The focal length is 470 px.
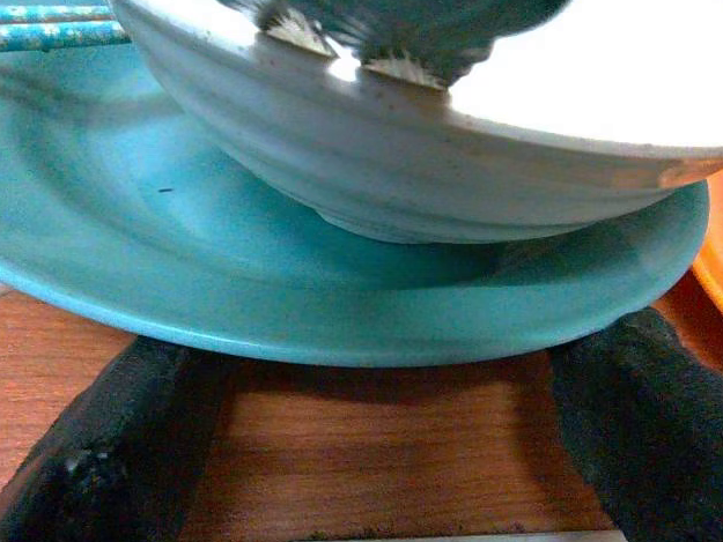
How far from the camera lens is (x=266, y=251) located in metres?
0.108

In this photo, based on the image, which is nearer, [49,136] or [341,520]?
[341,520]

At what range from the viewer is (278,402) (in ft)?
0.329

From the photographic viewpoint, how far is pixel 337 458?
0.095 m

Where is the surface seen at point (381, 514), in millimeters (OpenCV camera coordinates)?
(4, 47, 90)

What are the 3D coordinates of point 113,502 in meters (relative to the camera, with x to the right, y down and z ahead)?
(-0.030, 0.028, 0.056)

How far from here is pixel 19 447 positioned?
0.085 metres

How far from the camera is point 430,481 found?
9.5 cm

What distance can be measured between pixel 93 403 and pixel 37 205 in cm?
5.2

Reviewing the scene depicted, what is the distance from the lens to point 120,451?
0.057 m

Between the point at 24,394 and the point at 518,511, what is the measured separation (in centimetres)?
10.1

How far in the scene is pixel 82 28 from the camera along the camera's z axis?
4.27 inches

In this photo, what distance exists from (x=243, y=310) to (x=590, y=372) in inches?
2.22

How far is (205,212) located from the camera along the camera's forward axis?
11.3 cm

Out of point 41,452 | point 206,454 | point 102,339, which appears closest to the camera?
point 41,452

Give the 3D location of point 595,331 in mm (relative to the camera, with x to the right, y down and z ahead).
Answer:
(38, 10, 76)

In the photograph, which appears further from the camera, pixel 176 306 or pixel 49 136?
pixel 49 136

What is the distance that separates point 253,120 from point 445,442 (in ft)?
0.256

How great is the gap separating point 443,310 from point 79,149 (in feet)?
0.318

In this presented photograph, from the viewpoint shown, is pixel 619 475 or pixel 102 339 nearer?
pixel 619 475

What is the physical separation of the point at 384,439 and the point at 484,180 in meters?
0.064

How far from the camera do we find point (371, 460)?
9.6cm

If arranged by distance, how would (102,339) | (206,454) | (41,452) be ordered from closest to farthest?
(41,452)
(206,454)
(102,339)
